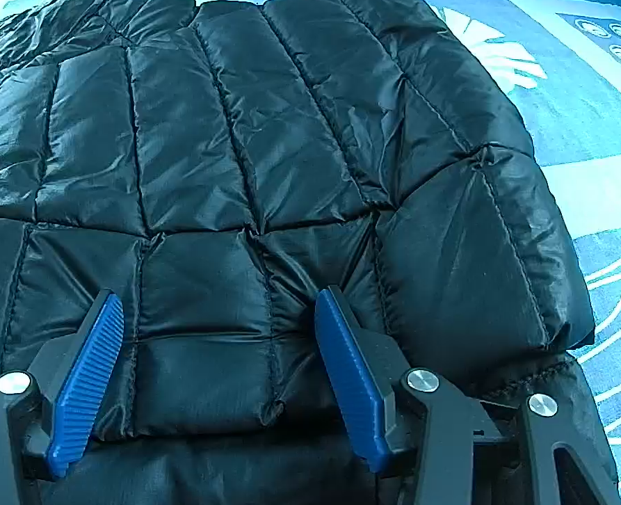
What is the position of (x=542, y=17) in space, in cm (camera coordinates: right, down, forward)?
(20.5, -17.9, 27.8)

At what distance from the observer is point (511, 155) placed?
118mm

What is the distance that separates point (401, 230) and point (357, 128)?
4.4 cm

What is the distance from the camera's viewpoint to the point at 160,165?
0.14 meters

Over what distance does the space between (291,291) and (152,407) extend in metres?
0.05

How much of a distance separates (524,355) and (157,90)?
0.545ft

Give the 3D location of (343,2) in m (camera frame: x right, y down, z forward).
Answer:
(0.022, -0.122, 0.187)

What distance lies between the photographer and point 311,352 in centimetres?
10.9

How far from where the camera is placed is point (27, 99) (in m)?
0.16

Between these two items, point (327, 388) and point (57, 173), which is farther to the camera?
point (57, 173)

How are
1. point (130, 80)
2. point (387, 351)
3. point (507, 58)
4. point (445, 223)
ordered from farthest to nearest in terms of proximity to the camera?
point (507, 58) → point (130, 80) → point (445, 223) → point (387, 351)

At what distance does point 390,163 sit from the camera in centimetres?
13.4

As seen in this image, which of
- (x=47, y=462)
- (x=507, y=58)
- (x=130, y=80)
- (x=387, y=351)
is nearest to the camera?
(x=47, y=462)

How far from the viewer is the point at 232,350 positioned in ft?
0.35

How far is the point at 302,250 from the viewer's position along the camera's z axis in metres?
0.12

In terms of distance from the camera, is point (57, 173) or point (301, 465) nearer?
point (301, 465)

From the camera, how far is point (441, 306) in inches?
4.15

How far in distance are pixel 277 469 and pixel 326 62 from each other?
0.15 m

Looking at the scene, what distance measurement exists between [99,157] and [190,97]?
0.05 meters

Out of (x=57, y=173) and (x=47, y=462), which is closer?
(x=47, y=462)

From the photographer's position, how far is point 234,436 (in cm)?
9.6

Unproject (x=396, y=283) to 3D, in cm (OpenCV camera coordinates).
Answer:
(2.3, 0.9, 11.4)

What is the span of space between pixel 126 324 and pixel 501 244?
0.10 meters
